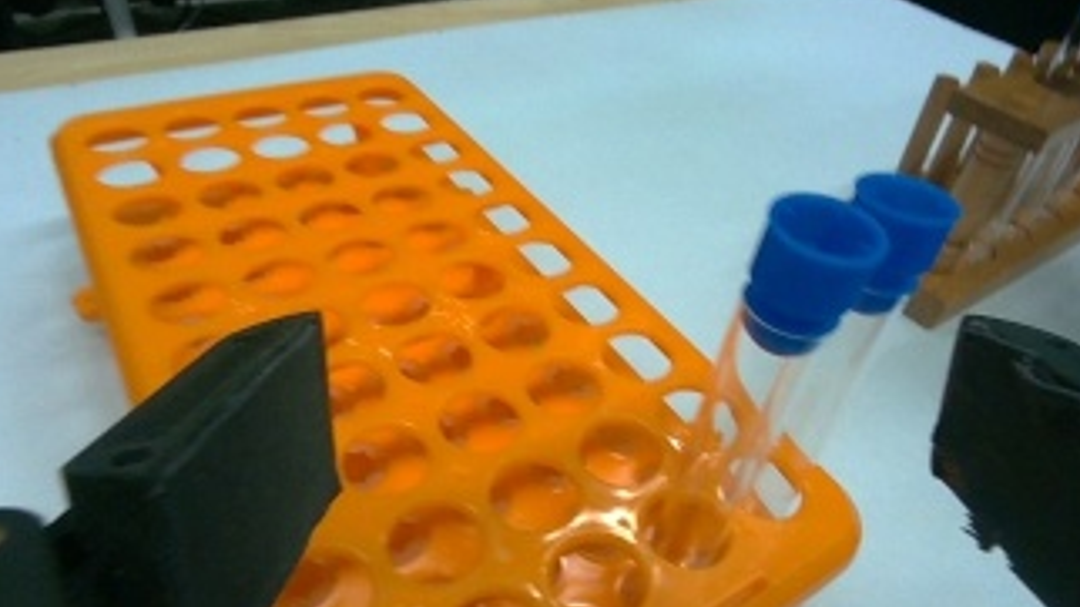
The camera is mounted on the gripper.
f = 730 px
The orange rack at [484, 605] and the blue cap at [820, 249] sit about 0.087m from each other.
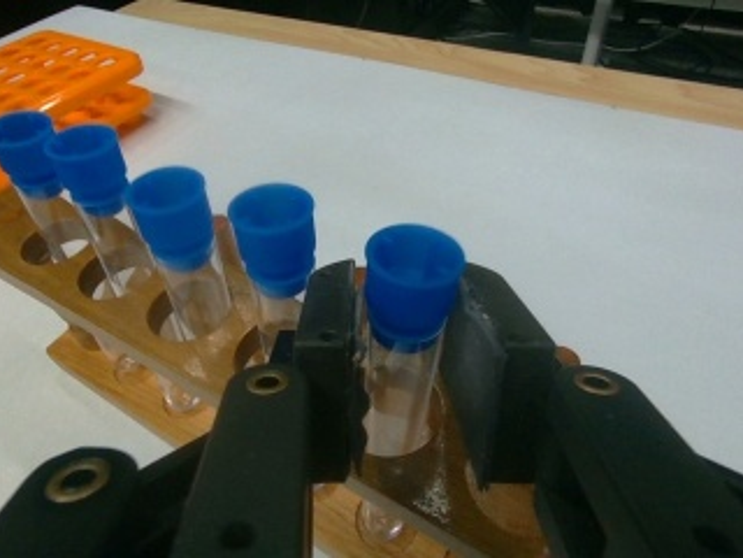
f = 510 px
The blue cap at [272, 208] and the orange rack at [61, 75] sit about 0.341m from each other.
